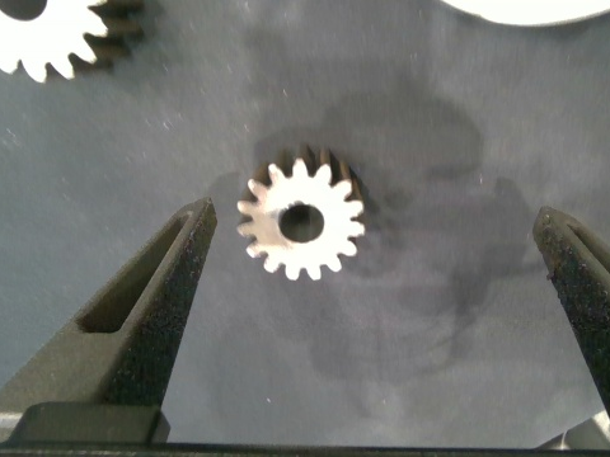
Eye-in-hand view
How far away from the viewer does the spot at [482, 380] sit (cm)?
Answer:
Estimated at 19.4 centimetres.
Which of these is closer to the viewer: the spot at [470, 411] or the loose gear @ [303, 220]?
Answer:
The nearer one is the loose gear @ [303, 220].
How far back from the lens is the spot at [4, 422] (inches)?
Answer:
Roughly 2.6 inches from the viewpoint.
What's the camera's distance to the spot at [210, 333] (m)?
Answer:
The depth is 0.185 metres.
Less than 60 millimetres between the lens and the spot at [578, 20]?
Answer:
no
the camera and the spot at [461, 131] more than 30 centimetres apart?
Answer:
no
